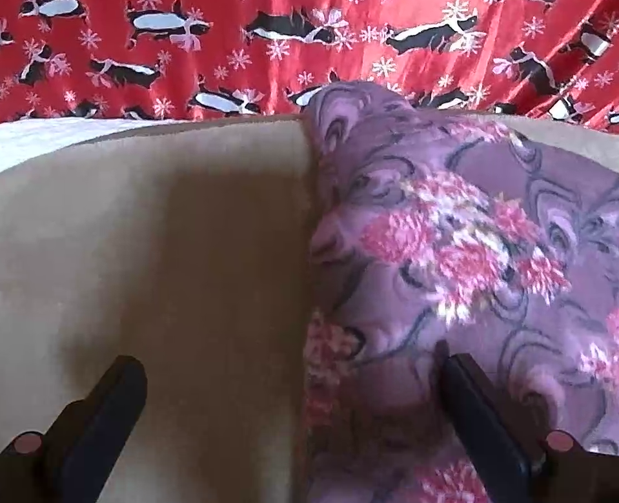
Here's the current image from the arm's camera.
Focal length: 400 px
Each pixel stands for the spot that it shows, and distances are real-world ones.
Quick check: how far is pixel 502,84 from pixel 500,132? Best guess: 0.146 metres.
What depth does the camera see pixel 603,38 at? Roughly 0.188 metres.
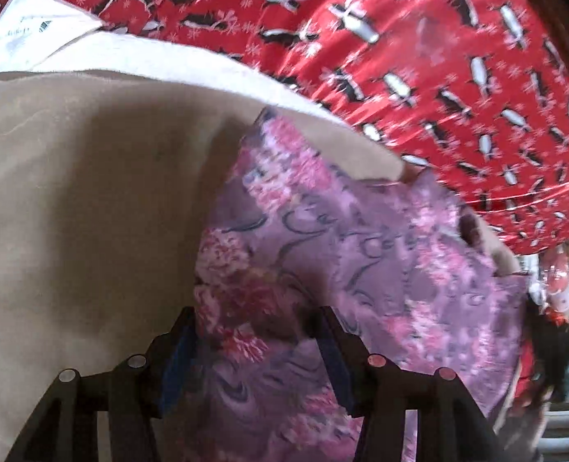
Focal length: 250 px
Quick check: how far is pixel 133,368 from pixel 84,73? Best guess: 0.208 metres.
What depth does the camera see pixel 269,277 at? Roughly 0.116 metres.
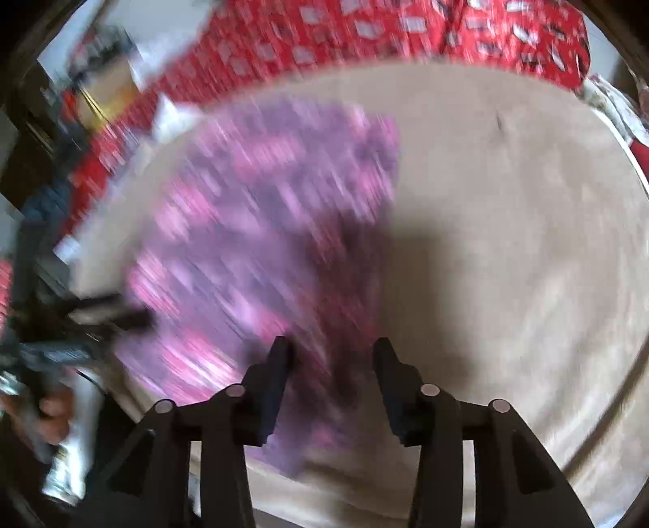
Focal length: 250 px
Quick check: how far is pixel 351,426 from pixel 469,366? Best guess: 0.072 metres.
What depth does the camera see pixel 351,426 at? Roughly 0.118 metres.
